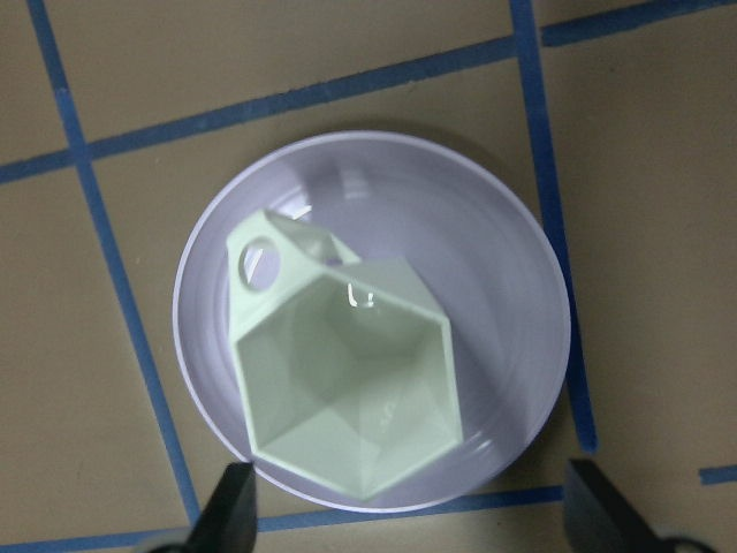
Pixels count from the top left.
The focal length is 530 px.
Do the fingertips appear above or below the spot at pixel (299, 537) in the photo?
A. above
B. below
A

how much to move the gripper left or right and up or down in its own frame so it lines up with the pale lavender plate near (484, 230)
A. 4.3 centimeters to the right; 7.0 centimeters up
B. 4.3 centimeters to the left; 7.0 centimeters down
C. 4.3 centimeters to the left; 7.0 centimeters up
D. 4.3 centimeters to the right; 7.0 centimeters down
A

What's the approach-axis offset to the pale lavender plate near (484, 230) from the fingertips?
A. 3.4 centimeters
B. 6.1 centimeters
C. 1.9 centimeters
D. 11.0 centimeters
D

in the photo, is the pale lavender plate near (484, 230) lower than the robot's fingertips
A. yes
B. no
B

